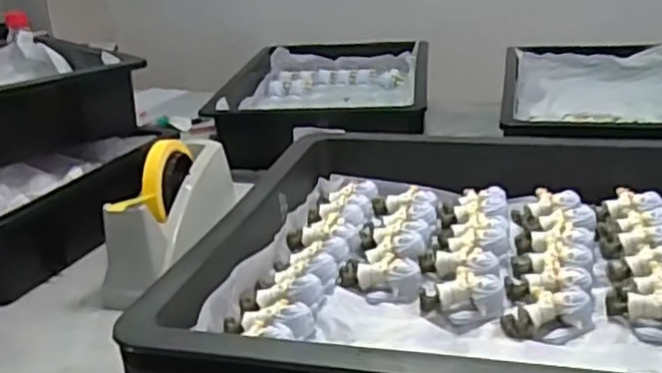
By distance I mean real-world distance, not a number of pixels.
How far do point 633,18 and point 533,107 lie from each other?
157.1 centimetres

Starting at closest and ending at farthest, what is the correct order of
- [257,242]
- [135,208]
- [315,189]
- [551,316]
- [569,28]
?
[551,316] → [257,242] → [135,208] → [315,189] → [569,28]

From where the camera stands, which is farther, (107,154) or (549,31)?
(549,31)

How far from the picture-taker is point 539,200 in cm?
66.2

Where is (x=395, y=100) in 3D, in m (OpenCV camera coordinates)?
(0.110, -0.148, 1.197)

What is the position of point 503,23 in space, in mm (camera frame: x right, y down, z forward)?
(597, -562, 2410)

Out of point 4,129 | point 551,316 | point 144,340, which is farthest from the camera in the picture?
point 4,129

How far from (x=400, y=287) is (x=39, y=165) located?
524 millimetres

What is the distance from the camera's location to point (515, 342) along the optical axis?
490 mm

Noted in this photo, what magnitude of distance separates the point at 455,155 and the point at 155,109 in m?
0.688

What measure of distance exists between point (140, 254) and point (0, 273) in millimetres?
146

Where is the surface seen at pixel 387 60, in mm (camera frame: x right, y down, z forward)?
(105, -234, 1297)

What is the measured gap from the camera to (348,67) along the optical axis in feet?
4.290

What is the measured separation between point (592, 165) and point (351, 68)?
0.660 metres

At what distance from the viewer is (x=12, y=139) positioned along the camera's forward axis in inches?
32.70

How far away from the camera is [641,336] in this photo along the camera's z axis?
0.486 m

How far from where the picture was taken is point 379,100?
1196 millimetres

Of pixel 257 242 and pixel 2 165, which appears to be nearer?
pixel 257 242

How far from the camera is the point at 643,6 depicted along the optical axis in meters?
2.362

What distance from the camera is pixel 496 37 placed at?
95.30 inches

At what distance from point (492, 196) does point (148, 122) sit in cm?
70.4

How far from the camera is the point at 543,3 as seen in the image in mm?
2393
